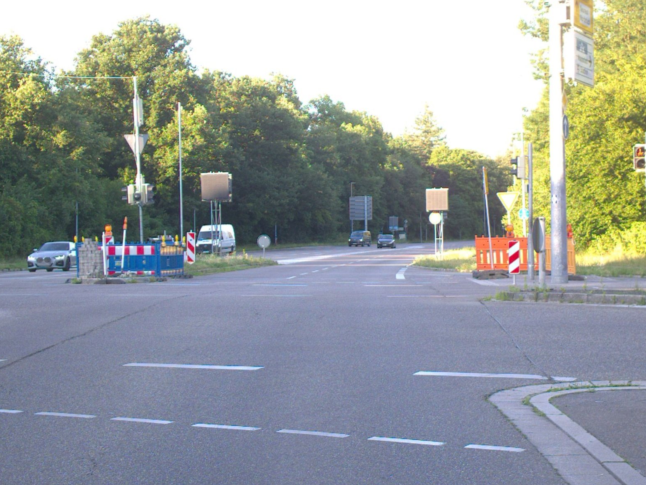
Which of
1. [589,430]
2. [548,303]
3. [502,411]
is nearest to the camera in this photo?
[589,430]

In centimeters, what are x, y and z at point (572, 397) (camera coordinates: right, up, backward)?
(208, -128, -1181)

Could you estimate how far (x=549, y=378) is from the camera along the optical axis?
12.9m

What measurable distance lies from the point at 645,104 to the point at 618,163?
309 centimetres

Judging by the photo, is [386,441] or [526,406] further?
[526,406]

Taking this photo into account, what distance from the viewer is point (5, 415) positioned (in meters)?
11.0

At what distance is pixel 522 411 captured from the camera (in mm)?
11036

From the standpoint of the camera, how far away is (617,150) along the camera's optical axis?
59.7 meters

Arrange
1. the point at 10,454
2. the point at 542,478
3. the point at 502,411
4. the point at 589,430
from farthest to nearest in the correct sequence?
the point at 502,411 → the point at 589,430 → the point at 10,454 → the point at 542,478

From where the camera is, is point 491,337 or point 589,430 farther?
point 491,337

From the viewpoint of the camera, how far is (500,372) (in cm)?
1336

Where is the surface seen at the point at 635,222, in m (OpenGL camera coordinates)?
(13.23, 0.83, -59.94)

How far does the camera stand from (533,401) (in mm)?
11526

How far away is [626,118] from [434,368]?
157ft

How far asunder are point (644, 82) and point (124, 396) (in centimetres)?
5551

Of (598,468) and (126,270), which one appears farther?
(126,270)

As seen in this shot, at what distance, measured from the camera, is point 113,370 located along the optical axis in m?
14.1

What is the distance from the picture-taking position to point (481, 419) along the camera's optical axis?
10.5 m

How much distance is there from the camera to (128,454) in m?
9.09

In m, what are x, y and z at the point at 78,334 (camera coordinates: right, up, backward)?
(-3.20, -1.20, -18.61)

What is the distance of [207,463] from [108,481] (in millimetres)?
714

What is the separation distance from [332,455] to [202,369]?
5150 millimetres

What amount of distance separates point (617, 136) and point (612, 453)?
5361cm
